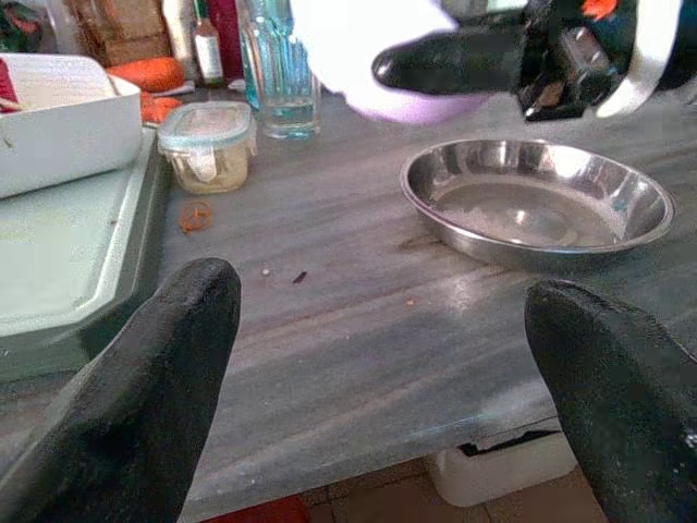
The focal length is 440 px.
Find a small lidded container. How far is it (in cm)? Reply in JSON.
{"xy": [207, 143], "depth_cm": 29.9}
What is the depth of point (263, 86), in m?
0.401
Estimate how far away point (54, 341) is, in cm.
17.6
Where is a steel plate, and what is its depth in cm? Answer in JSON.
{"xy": [538, 203], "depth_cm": 29.4}
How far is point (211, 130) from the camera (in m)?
0.312
